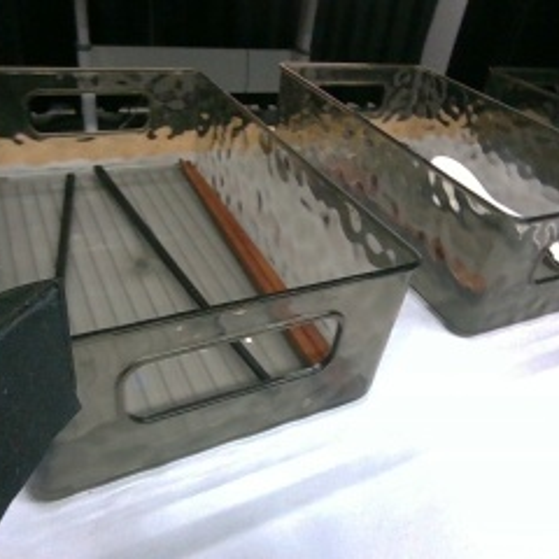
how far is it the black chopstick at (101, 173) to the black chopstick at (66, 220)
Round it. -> 7cm.
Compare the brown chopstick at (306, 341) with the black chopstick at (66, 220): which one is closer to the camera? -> The brown chopstick.
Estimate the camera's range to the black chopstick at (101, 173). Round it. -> 38cm.
